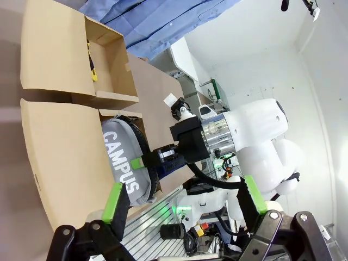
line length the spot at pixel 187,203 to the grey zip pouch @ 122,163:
0.71 meters
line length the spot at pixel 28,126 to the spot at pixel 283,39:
3.73 meters
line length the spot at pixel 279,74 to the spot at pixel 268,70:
0.23 meters
